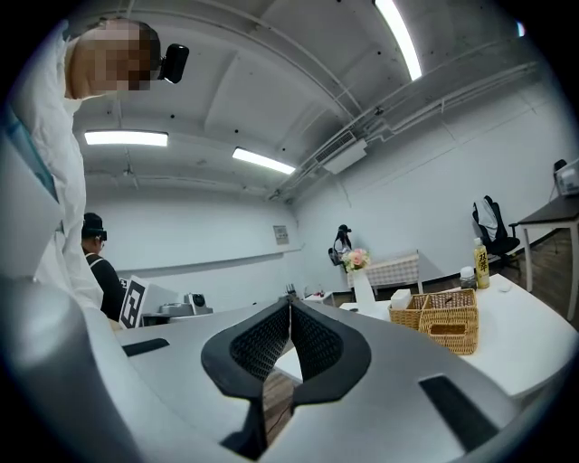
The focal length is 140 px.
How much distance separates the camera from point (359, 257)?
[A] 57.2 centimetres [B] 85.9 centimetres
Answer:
[A] 57.2 centimetres
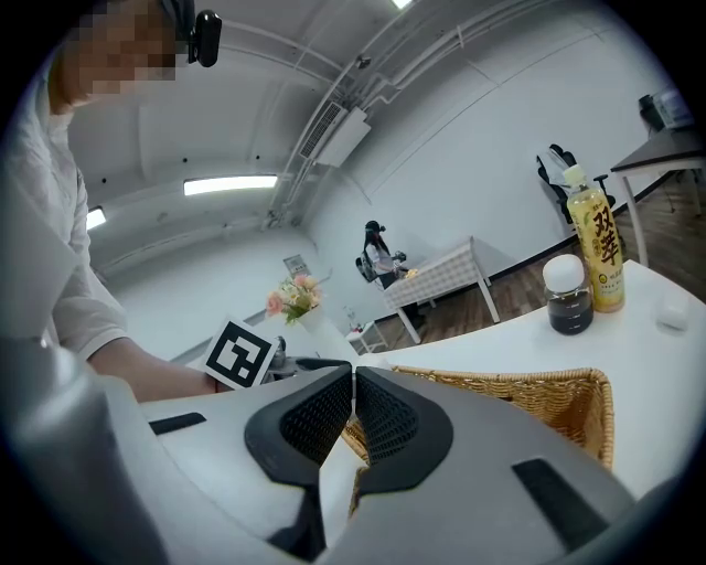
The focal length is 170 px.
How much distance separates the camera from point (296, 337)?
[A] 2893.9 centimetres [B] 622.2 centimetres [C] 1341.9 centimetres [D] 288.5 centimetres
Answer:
[D] 288.5 centimetres
